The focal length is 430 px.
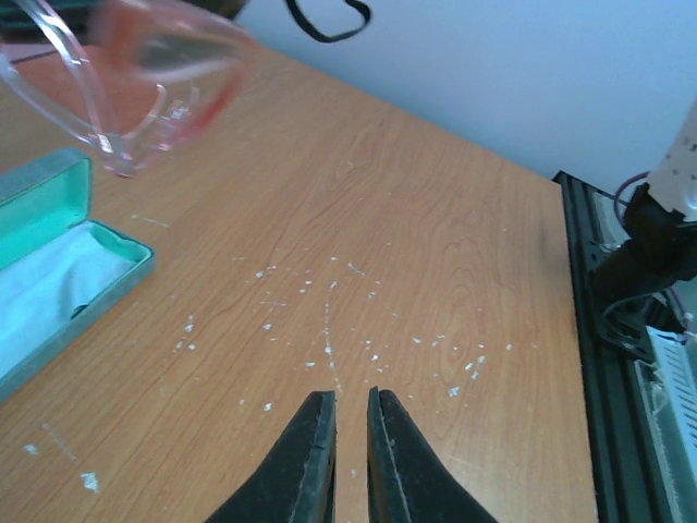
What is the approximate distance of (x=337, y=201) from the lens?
49.2 cm

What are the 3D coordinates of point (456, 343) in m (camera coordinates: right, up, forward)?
(0.103, -0.075, 0.393)

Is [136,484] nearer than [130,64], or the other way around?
[130,64]

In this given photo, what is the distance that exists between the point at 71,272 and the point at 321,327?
0.639ft

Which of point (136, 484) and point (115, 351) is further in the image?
point (115, 351)

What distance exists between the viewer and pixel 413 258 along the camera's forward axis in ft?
1.51

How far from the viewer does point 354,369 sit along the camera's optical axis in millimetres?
338

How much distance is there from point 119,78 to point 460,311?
355mm

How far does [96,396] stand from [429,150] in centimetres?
55.5

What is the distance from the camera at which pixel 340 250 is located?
43.5 cm

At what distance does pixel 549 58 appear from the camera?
67.1 cm

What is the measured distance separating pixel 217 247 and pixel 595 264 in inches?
18.49

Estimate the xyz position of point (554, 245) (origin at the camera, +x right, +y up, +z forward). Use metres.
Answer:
(0.286, 0.023, 0.577)

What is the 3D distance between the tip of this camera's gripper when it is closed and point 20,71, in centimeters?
15.9

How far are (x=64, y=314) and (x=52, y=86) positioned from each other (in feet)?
0.64

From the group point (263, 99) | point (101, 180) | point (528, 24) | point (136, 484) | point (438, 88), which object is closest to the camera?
point (136, 484)

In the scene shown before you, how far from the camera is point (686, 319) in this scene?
52.2 cm

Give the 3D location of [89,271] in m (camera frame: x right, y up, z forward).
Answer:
(-0.193, -0.007, 0.319)

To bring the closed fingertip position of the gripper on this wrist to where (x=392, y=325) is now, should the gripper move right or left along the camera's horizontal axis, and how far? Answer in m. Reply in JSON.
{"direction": "right", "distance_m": 0.042}

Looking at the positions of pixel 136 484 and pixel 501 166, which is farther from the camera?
pixel 501 166

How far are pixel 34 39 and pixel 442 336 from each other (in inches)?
13.73

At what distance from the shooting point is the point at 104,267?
32.7 cm

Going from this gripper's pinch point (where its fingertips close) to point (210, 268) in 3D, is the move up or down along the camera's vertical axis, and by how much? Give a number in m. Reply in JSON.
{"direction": "up", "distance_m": 0.030}

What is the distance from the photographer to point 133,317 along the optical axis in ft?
1.02

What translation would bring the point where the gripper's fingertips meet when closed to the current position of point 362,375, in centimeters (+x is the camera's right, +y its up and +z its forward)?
(1.2, -5.4, 24.2)

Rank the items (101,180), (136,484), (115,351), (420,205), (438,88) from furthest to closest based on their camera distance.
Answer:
1. (438,88)
2. (420,205)
3. (101,180)
4. (115,351)
5. (136,484)

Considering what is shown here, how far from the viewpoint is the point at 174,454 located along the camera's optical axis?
25.6 cm
